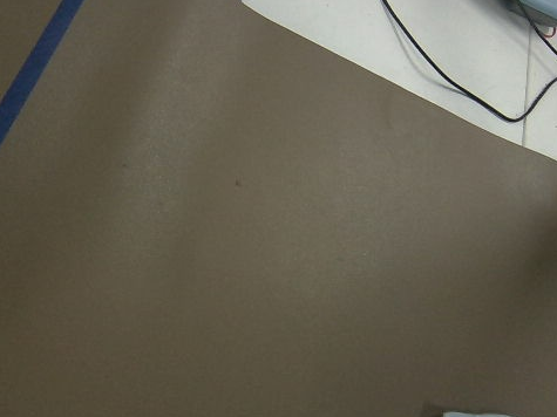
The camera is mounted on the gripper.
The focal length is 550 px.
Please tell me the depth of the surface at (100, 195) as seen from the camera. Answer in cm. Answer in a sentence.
Relative to the camera, the surface at (100, 195) sits at a depth of 26.4cm.

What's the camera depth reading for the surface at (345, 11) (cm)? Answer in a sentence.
From where the picture was taken, the surface at (345, 11) is about 52.1cm away.

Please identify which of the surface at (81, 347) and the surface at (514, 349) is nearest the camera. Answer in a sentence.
Weighing the surface at (81, 347) against the surface at (514, 349) for camera distance, the nearer is the surface at (81, 347).

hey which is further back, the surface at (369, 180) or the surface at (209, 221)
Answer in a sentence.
Between the surface at (369, 180) and the surface at (209, 221), the one lying at greater depth is the surface at (369, 180).

